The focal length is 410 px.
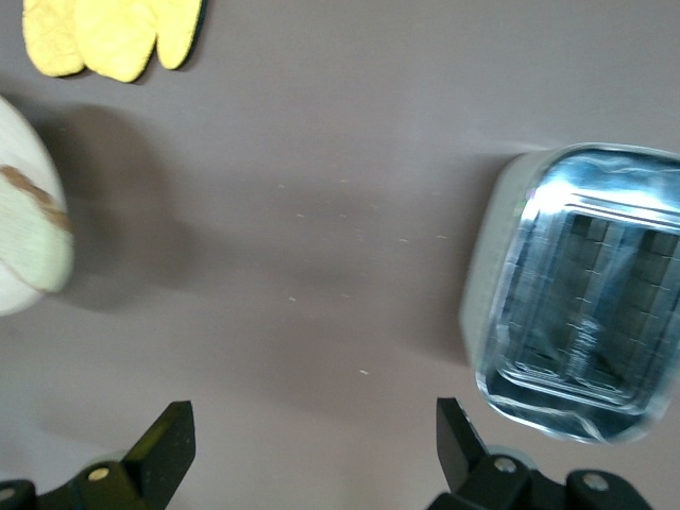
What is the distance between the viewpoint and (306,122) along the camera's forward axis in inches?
20.65

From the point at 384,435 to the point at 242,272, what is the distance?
308 mm

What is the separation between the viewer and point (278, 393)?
0.610 m

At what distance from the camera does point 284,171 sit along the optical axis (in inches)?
21.36

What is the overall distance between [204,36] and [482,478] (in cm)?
59.1

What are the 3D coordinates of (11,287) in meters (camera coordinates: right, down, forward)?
(-0.435, 0.040, 0.535)

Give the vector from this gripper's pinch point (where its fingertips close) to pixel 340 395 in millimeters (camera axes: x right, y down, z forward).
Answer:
(8, 140, 426)

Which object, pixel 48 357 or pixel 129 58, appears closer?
pixel 129 58

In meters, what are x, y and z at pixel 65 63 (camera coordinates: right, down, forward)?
(-0.387, -0.270, 0.569)

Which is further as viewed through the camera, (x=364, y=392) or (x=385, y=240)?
(x=364, y=392)

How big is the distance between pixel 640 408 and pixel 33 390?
87.8cm

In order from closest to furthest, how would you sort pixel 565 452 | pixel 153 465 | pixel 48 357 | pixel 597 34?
pixel 153 465, pixel 597 34, pixel 565 452, pixel 48 357

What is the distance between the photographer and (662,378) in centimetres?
33.5

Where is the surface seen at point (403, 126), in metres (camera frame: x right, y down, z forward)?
(0.074, -0.158, 0.502)

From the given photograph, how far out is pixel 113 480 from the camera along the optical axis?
10.1 cm

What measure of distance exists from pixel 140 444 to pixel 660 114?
0.563 meters

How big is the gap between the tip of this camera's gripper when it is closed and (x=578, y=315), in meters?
0.276

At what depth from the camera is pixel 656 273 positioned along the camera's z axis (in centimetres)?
33.7

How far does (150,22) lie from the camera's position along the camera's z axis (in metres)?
0.543

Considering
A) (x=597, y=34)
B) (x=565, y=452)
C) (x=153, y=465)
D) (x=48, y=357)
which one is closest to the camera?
(x=153, y=465)

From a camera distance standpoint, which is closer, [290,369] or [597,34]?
[597,34]

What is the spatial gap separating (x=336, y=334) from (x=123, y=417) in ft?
1.325

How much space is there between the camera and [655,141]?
1.484 ft

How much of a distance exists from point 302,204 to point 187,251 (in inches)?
7.40

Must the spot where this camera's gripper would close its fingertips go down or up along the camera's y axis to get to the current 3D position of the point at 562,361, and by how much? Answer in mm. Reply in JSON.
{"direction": "down", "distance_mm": 31}

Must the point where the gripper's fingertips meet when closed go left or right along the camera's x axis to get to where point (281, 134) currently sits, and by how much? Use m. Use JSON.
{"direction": "left", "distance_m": 0.069}

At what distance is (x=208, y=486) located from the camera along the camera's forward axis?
671mm
